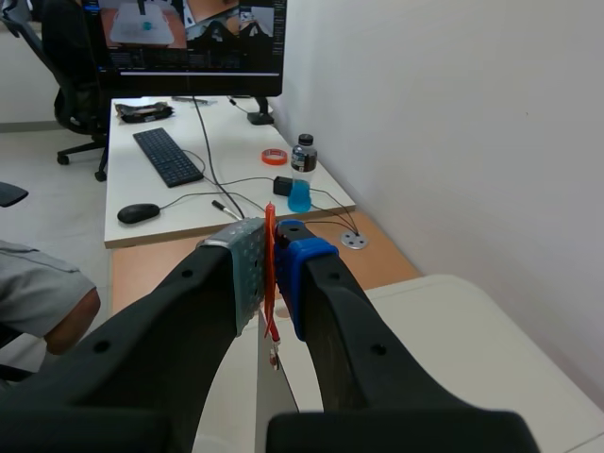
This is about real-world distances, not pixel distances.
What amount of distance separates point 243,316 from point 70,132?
3.371m

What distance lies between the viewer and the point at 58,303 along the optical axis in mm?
957

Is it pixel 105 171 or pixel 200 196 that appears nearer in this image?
pixel 200 196

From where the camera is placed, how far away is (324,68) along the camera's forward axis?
1210 millimetres

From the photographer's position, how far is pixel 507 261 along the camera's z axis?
683mm

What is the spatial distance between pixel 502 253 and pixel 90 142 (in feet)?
8.751

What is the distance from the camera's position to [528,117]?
0.601 metres

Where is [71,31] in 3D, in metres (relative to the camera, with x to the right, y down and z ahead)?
(-1.292, -1.053, 1.989)

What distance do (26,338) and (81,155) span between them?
60.64 inches

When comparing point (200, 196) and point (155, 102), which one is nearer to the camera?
point (200, 196)

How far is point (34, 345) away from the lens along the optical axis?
144.5 cm

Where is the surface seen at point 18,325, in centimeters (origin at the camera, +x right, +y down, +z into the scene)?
(-74.2, 25.9, 93.4)

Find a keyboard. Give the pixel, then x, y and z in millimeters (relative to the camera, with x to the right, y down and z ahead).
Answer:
(170,157), at (-455, -222, 1221)

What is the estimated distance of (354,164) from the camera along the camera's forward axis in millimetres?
1133

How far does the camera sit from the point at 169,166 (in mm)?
1169

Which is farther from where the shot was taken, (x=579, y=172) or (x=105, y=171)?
(x=105, y=171)

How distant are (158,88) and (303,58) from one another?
20.38 inches

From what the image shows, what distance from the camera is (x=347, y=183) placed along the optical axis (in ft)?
3.903
